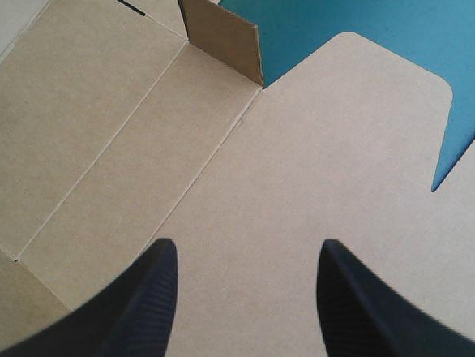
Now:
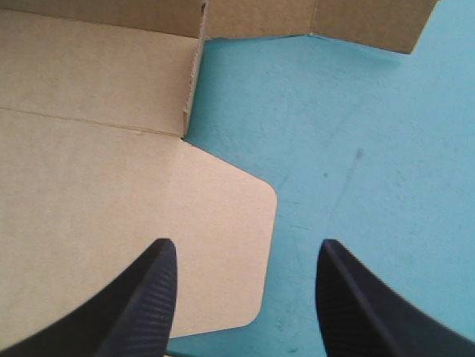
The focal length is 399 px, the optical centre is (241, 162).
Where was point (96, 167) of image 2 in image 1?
[249, 180]
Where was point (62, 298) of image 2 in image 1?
[191, 295]
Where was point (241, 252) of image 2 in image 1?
hidden
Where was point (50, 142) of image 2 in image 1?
[214, 146]
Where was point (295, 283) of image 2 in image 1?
out of view
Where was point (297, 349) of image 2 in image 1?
out of view
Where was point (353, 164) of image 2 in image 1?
out of view
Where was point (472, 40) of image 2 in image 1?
out of view
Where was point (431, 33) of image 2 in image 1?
out of view
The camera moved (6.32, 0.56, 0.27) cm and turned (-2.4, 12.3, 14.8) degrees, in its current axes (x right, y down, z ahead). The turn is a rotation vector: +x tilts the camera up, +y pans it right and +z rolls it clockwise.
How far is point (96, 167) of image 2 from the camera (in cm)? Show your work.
Same point in image 1: (249, 180)
Lens distortion: small
With the camera's turn undone = (249, 180) rotated by (2.4, -12.3, -14.8) degrees = (166, 172)
Parallax in x = 166 - 96 = 70 px
Pixels from centre = 166 - 241 = -75 px
Depth = (focal length * move right - pixels from centre * move ahead) / parallax = (399 * 6.32 - (-75) * 0.27) / 70 = (2521.68 - (-20.25)) / 70 = 2541.93 / 70 = 36.3 cm
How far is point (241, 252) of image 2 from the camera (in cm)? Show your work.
Same point in image 1: hidden, so can't triangulate
Depth by eye: about 35.8 cm
